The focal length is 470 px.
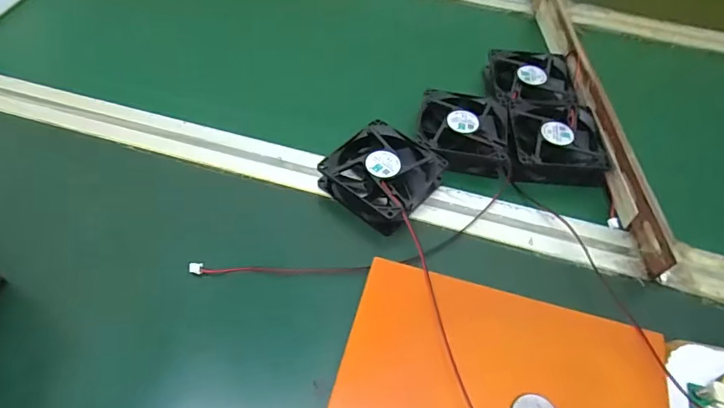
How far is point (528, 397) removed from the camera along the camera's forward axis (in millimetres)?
282

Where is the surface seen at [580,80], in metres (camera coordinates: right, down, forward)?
(0.217, -0.122, 0.467)

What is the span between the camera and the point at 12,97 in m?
0.440

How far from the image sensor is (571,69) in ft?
1.584

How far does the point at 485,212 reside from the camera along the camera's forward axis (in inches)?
15.51

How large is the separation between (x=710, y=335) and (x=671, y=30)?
361 millimetres

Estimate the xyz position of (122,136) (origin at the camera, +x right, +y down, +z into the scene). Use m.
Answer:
(-0.219, -0.062, 0.426)

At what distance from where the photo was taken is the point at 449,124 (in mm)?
426

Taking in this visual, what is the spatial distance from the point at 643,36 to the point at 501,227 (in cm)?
36.4

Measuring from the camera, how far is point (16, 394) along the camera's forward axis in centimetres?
39.5

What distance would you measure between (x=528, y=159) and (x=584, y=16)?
288 millimetres

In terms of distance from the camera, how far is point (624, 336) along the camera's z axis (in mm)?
304

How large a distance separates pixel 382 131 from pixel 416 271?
0.457 ft

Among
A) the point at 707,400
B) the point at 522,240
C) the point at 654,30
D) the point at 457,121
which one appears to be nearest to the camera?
the point at 707,400

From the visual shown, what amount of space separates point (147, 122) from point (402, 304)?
0.299m

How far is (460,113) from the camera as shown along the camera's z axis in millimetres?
433

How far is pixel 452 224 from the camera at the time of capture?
0.382 metres

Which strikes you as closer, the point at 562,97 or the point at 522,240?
the point at 522,240

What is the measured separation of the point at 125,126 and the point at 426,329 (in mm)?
331

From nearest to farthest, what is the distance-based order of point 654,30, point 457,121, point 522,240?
point 522,240
point 457,121
point 654,30

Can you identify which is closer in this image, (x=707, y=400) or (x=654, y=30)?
(x=707, y=400)

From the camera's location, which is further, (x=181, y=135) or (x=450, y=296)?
(x=181, y=135)

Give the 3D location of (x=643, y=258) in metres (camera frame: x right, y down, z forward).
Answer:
(0.221, 0.043, 0.366)
